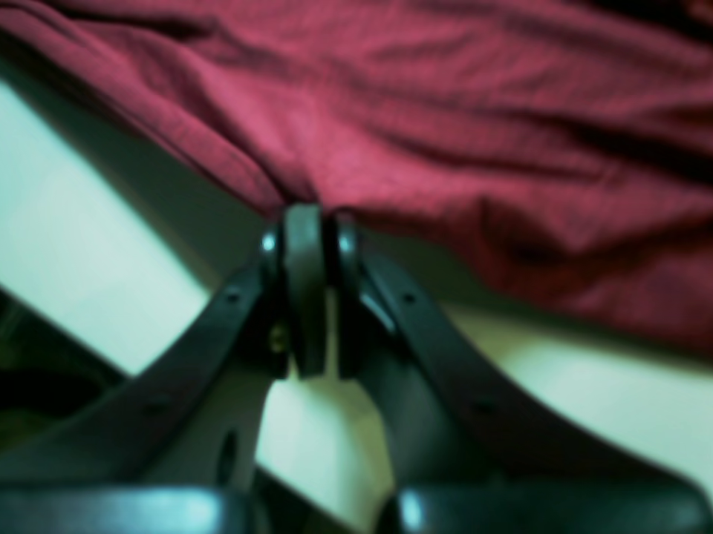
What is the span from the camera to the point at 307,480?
16.3 centimetres

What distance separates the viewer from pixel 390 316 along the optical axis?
0.266 ft

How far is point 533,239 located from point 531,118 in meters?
0.06

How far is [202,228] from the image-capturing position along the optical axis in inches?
7.88

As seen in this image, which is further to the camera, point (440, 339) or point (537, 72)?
point (537, 72)

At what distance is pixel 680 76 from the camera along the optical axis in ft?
0.59

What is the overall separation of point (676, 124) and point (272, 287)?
0.573ft

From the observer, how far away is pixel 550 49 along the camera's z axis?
188 millimetres

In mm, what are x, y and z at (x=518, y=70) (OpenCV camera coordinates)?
(71, -87, 186)

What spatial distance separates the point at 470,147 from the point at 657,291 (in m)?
0.09

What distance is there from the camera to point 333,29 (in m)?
0.20

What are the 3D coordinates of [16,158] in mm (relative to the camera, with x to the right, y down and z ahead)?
(-198, -63, 220)

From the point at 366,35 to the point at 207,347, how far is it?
0.595ft

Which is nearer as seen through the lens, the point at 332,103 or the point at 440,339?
the point at 440,339

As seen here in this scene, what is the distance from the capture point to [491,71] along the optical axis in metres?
0.19

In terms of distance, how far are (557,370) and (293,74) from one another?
171 mm

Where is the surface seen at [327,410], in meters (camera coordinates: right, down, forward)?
(-0.013, 0.060, 0.169)

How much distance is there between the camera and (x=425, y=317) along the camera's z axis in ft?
0.26

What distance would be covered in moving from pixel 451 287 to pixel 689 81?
13.1 centimetres

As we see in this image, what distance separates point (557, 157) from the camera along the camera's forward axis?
0.571ft
